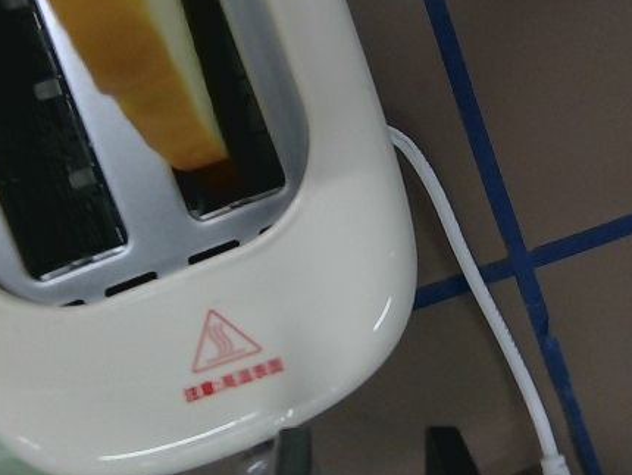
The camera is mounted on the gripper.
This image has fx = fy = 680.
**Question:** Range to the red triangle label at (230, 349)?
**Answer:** approximately 191 millimetres

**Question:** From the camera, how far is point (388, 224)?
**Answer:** approximately 193 millimetres

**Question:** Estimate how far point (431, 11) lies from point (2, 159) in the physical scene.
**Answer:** approximately 228 millimetres

